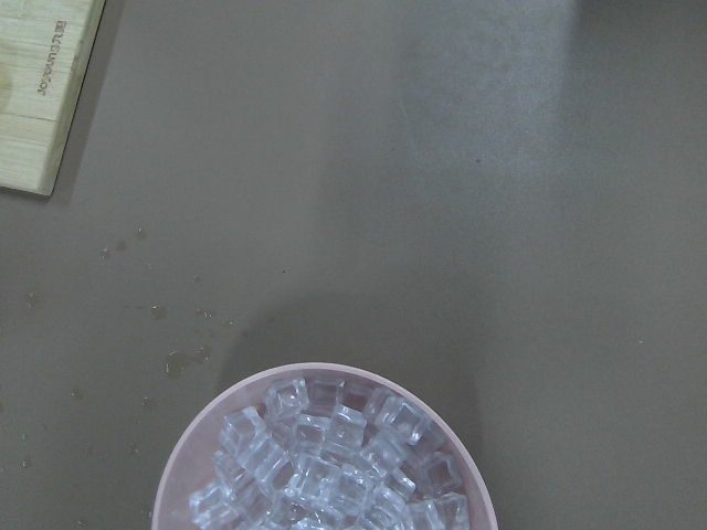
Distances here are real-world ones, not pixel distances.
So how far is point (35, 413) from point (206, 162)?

25.9 centimeters

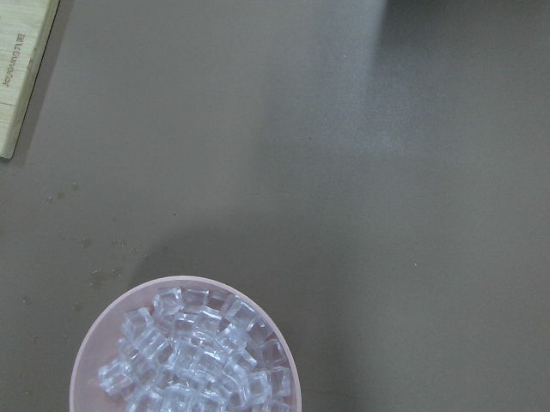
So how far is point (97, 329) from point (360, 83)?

35.9 centimeters

